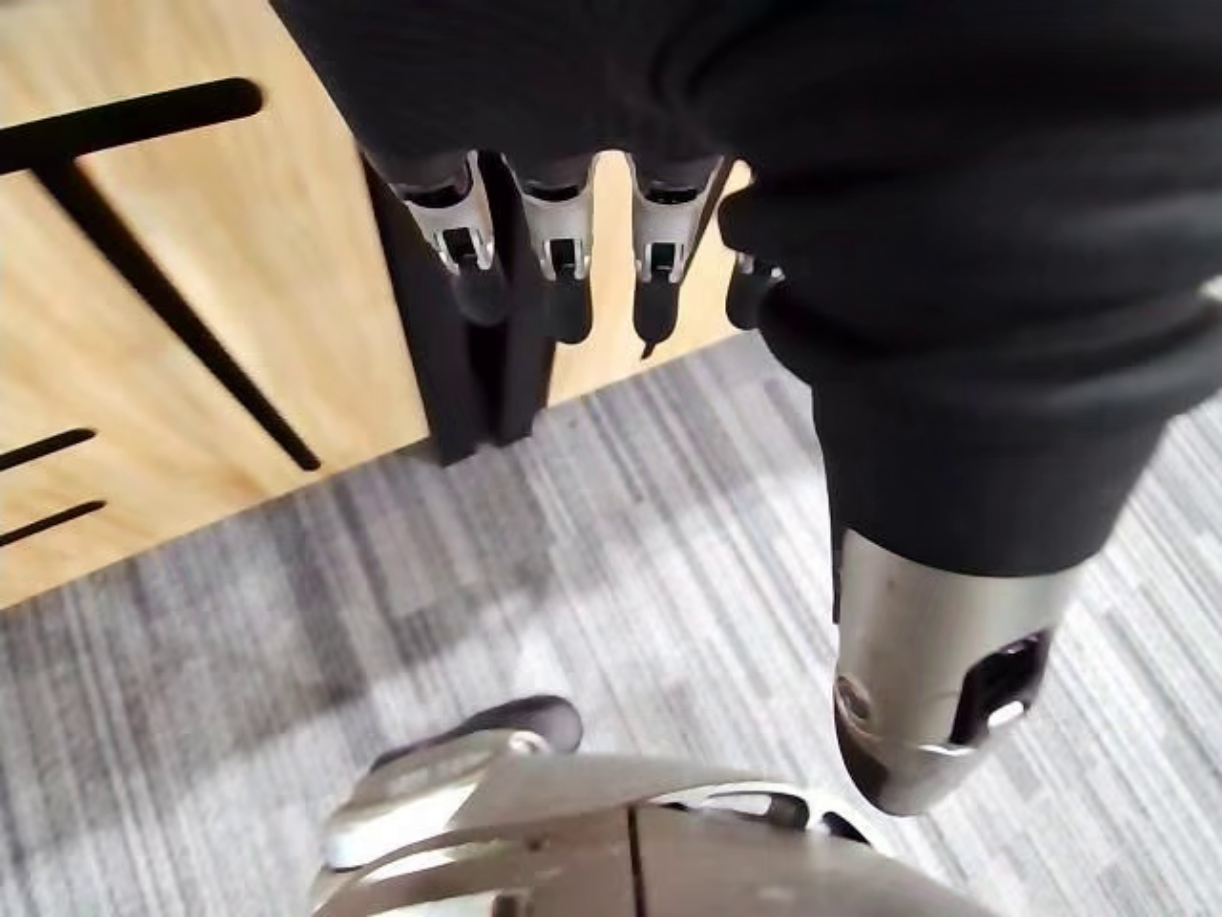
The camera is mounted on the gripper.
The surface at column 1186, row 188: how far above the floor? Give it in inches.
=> It's 24.4 inches up.
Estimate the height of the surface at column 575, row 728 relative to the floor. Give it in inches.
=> Its height is 0.0 inches.
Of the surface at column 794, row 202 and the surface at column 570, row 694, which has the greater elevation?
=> The surface at column 794, row 202 is higher.
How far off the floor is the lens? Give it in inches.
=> It's 25.4 inches up.
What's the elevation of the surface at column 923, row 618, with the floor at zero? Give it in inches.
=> It's 22.5 inches up.
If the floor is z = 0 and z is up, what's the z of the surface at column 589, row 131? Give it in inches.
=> It's 23.3 inches up.
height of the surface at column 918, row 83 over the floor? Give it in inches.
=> Its height is 24.3 inches.
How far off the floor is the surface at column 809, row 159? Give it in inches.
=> Its height is 23.9 inches.
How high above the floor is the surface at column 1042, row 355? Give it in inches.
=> It's 23.8 inches up.
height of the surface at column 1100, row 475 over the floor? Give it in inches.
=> It's 23.4 inches up.
